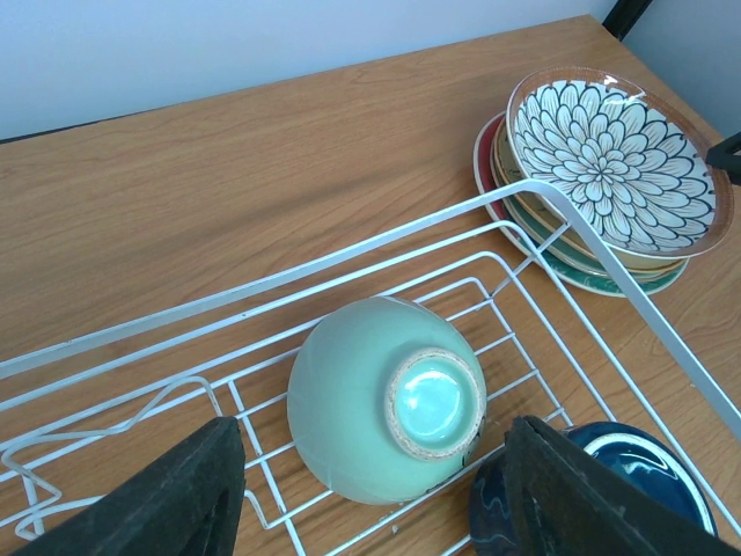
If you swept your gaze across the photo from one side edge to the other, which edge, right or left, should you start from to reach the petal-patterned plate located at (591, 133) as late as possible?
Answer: left
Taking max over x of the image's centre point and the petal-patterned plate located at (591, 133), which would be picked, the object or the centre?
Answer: the object
